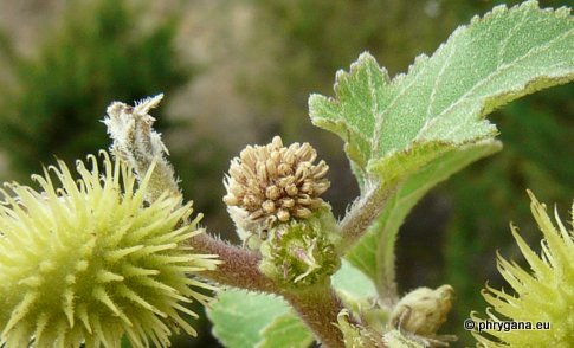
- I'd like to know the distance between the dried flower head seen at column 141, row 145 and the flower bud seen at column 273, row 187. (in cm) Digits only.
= 1.1
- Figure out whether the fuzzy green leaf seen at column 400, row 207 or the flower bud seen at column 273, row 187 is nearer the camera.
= flower bud
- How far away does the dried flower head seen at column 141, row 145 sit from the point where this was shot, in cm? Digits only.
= 9.2
